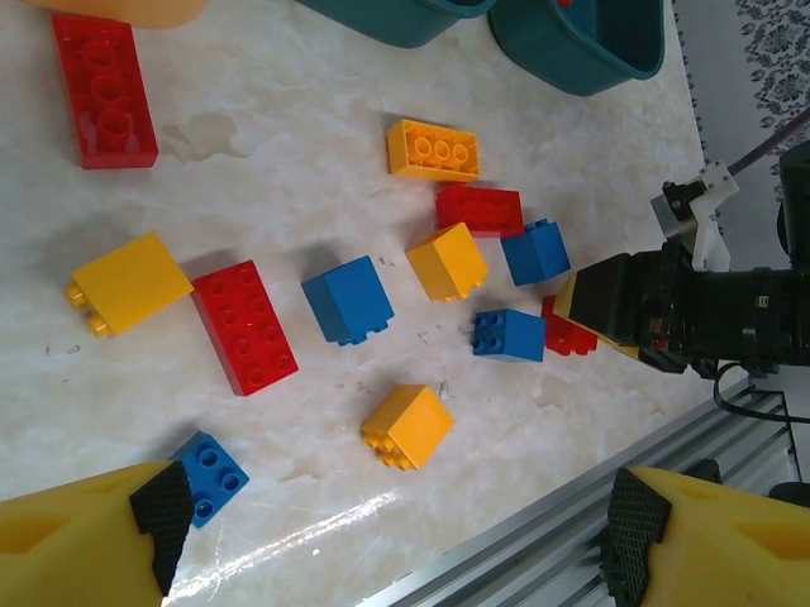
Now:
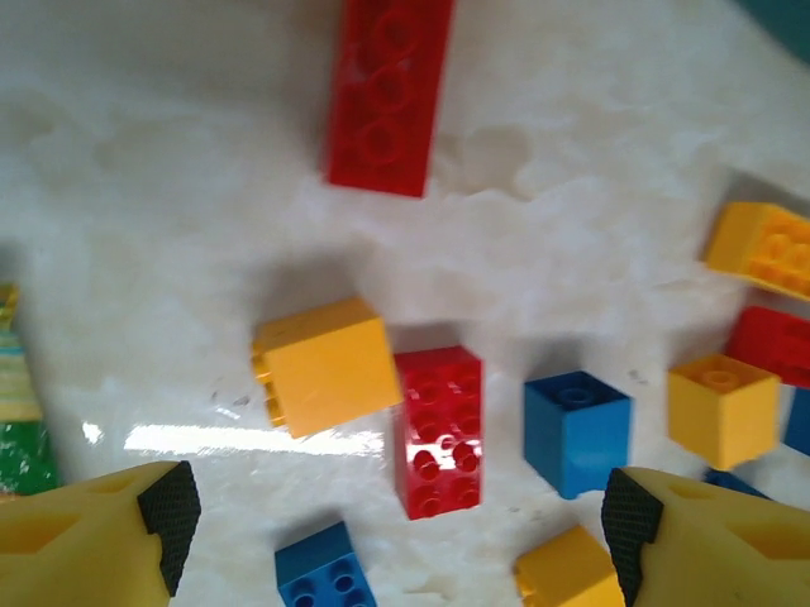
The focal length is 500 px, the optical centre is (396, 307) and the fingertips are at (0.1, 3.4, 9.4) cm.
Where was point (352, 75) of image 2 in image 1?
[79, 92]
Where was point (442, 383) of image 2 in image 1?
[225, 279]
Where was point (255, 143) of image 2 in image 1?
[21, 153]
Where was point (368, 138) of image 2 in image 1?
[103, 122]
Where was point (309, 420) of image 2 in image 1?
[124, 317]
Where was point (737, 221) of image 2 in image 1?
[393, 138]
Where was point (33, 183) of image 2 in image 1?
out of view
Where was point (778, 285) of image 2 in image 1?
[439, 168]
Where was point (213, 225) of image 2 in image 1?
[5, 217]
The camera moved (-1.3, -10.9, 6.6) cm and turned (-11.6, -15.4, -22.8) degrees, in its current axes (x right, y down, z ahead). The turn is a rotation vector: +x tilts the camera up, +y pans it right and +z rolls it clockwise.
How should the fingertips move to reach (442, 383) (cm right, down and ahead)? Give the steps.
Same point in image 1: (225, 279)
Lens distortion: small
Corrected for the turn = (225, 279) rotated by (11.6, 15.4, 22.8) degrees = (402, 142)
Shift in y = 142 - 383 = -241 px
Pixels from centre = 142 - 307 = -165 px
Depth = (focal length · move down - pixels from centre · move ahead) / shift = (500 · (-10.9) - (-165) · 6.6) / (-241) = (-5450 - (-1089)) / (-241) = -4361 / (-241) = 18.1 cm
Right of the camera = (x - centre x) · depth / focal length = (442 - 396) · 18.1 / 500 = 1.7 cm
Down from the camera = (y - centre y) · depth / focal length = (383 - 307) · 18.1 / 500 = 2.8 cm
Offset = (right, down, depth) - fingertips = (1.7, 2.8, 18.1) - (0.1, 3.4, 9.4) = (1.6, -0.6, 8.7) cm
Between the fingers? no
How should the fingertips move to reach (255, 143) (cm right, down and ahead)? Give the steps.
Same point in image 1: (21, 153)
Lens distortion: small
Corrected for the turn = (21, 153) rotated by (11.6, 15.4, 22.8) degrees = (270, -44)
Shift in y = -44 - 143 = -187 px
Pixels from centre = -44 - 307 = -351 px
Depth = (focal length · move down - pixels from centre · move ahead) / shift = (500 · (-10.9) - (-351) · 6.6) / (-187) = (-5450 - (-2316.6)) / (-187) = -3133.4 / (-187) = 16.8 cm
Right of the camera = (x - centre x) · depth / focal length = (255 - 396) · 16.8 / 500 = -4.7 cm
Down from the camera = (y - centre y) · depth / focal length = (143 - 307) · 16.8 / 500 = -5.5 cm
Offset = (right, down, depth) - fingertips = (-4.7, -5.5, 16.8) - (0.1, 3.4, 9.4) = (-4.8, -8.9, 7.4) cm
Between the fingers? no
